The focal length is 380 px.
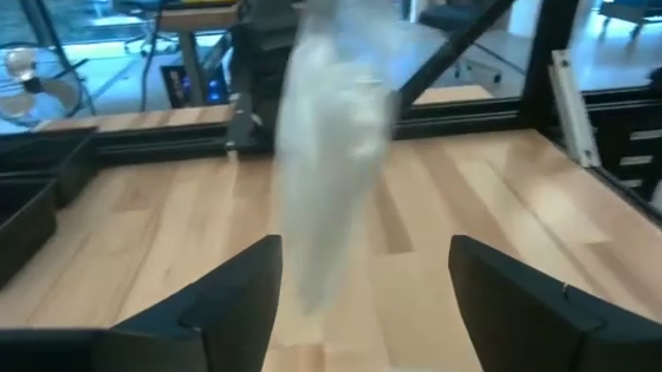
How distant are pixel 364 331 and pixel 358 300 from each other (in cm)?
2.9

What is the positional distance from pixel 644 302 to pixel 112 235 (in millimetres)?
469

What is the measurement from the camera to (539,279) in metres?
0.076

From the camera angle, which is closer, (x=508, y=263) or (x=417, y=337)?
(x=508, y=263)

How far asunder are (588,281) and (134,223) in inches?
16.70

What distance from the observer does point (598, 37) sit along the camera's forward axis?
12.661 ft

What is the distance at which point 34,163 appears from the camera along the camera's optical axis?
49.5 cm

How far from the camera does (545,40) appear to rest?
0.470m

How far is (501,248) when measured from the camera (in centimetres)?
33.8

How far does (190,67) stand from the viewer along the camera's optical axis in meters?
1.814

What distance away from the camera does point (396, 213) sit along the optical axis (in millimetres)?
390

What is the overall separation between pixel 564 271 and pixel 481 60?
138.78 inches

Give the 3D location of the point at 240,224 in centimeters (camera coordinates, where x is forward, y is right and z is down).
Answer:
(39.0, -9.1, 3.9)

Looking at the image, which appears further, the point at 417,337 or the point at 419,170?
the point at 419,170

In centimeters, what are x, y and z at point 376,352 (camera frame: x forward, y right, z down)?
(26.2, 3.1, 11.4)

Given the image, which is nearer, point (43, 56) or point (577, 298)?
point (577, 298)

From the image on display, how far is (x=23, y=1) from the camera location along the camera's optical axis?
3649mm

